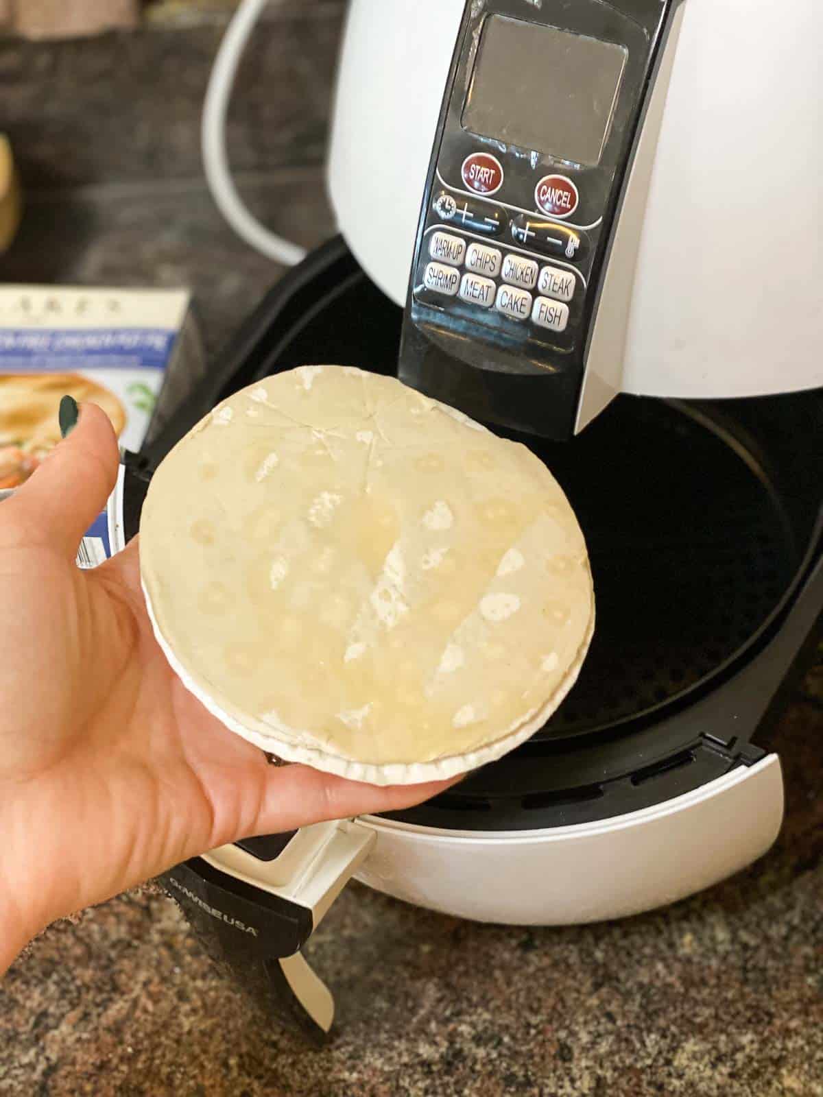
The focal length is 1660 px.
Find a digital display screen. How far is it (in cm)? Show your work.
Position in the image: (543, 88)
Endpoints: (475, 66), (614, 110)
Size in pixels = sqrt((614 - 475)**2 + (110 - 66)**2) = 146 px
Physical size ~ 4.5 cm
Depth = focal length * physical size / size in pixels = 1660 * 4.5 / 146 = 51.2 cm
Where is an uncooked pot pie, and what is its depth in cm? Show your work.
Position in the image: (365, 576)
Endpoints: (153, 477), (575, 678)
Size in pixels = sqrt((575 - 153)**2 + (678 - 477)**2) = 467 px
Physical size ~ 14.8 cm
Depth = focal length * physical size / size in pixels = 1660 * 14.8 / 467 = 52.6 cm
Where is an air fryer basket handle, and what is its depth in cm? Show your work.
Position in the image: (272, 913)
Endpoints: (266, 1009), (277, 836)
Size in pixels = sqrt((277 - 266)**2 + (1009 - 836)**2) = 173 px
Physical size ~ 5.7 cm
Depth = focal length * physical size / size in pixels = 1660 * 5.7 / 173 = 54.7 cm
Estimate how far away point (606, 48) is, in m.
0.50
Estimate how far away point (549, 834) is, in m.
0.54
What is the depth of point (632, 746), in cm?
56.1
